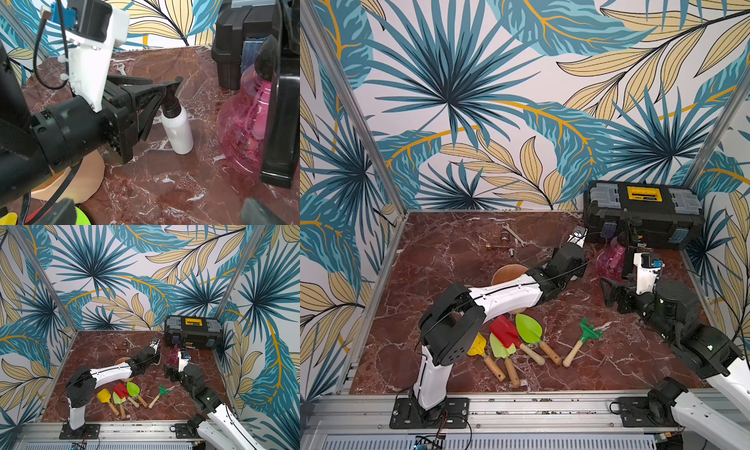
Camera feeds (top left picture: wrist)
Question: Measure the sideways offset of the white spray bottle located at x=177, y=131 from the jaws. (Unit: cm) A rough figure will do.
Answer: Right: 3 cm.

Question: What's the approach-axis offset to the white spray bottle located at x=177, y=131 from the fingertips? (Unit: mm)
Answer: 210 mm.

